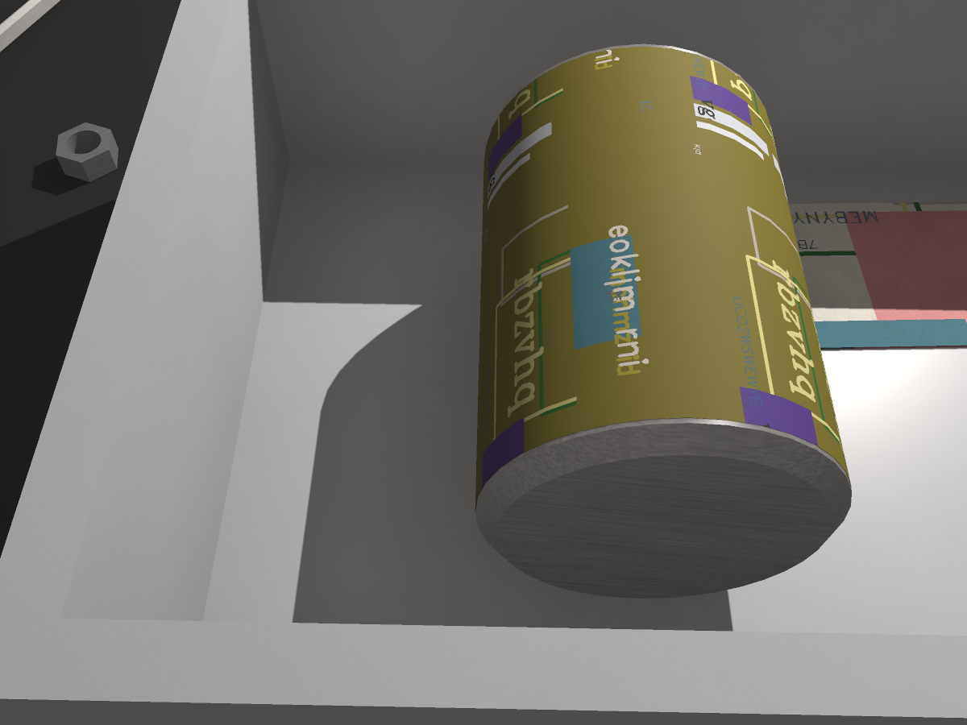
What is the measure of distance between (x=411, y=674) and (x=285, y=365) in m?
0.13

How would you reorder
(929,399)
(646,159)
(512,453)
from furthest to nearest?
(929,399) > (646,159) > (512,453)

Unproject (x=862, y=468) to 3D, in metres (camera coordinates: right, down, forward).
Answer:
(0.096, 0.027, 0.244)

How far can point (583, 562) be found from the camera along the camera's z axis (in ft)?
0.67

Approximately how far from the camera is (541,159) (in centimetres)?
21.3

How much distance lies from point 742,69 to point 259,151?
0.14m

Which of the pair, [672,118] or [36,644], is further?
[672,118]

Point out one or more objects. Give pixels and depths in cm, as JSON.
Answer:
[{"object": "can", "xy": [647, 337], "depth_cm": 17.5}]

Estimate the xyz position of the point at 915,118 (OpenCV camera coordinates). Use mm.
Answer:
(129, -73, 288)

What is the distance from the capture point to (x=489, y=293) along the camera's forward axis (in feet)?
0.70

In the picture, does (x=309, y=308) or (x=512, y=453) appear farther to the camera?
(x=309, y=308)

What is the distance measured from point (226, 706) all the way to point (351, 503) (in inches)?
3.86

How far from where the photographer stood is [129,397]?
0.17m

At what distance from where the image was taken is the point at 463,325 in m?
0.27

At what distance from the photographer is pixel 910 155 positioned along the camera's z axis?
11.82 inches

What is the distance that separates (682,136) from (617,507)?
81mm

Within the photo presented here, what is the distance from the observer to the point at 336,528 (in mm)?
234

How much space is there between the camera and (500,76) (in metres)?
0.28
